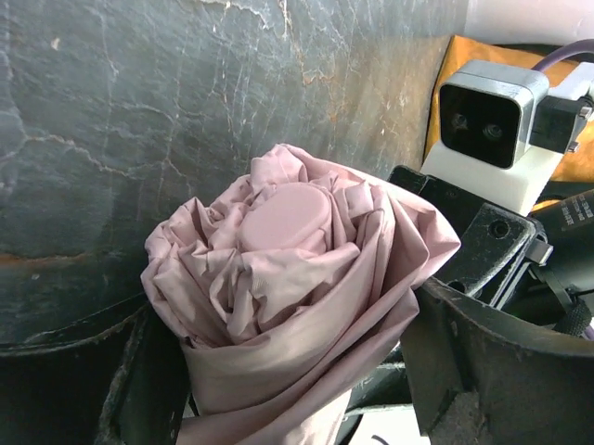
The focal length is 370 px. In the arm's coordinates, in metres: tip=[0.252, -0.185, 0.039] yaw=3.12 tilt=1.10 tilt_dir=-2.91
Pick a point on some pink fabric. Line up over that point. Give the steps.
Pink fabric: pixel (285, 324)
Spot straight below the gripper: (227, 245)
Error right in the image ~ -0.048 m (measured parallel to the ground, though from here the point appears right of the landing spot)
Error up in the image ~ 0.032 m (measured parallel to the ground, though from here the point appears below the landing spot)
Image right, in the arm's axes = (cos(yaw), sin(yaw)) = (cos(3.12), sin(3.12)) = (-1.000, 0.022)
Image up, in the arm's axes = (-sin(yaw), cos(yaw)) = (-0.022, -1.000)
Move = error right * image right + error up * image up = -0.048 * (-1.000, 0.022) + 0.032 * (-0.022, -1.000) = (0.047, -0.033) m
Goal = tip + move = (0.252, -0.185) + (0.047, -0.033) = (0.299, -0.218) m
Distance to move = sqrt(0.047**2 + (-0.033)**2) = 0.057 m
Already lined up (within 0.02 m)? 0.057 >= 0.02, so no
